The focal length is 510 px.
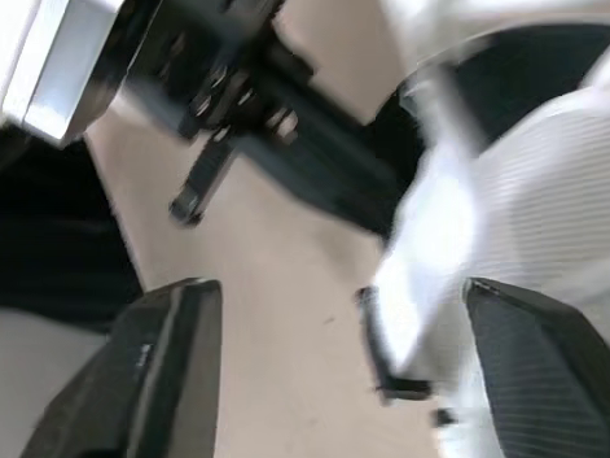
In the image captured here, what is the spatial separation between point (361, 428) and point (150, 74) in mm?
157

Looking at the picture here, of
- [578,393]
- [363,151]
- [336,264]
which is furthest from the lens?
[336,264]

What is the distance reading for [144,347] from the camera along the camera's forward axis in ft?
0.217

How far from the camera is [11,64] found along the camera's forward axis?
0.101m

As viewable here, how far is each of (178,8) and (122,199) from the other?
24.0 centimetres

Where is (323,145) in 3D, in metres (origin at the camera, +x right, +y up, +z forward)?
(0.005, 0.024, 0.148)

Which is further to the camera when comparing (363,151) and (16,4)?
(363,151)

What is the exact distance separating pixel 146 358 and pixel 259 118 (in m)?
0.112

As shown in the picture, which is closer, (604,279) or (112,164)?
(604,279)

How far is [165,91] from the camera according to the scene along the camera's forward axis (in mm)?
147

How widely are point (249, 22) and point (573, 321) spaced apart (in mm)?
115

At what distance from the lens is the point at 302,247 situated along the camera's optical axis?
0.232 metres

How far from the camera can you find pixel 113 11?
0.100 metres

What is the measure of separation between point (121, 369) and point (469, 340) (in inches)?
2.77

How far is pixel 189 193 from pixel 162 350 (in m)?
0.130

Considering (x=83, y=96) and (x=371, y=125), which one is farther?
(x=371, y=125)

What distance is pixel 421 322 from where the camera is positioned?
0.111 metres

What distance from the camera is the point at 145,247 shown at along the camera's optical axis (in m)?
0.331

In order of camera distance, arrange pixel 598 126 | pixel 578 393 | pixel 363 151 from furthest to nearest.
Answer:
pixel 363 151, pixel 598 126, pixel 578 393

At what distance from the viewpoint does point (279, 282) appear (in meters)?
0.242

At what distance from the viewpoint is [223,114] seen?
0.512ft

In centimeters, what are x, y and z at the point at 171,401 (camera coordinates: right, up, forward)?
(-1.6, -2.1, 6.1)

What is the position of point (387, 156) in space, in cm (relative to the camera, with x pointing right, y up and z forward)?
(2.3, 2.0, 14.5)
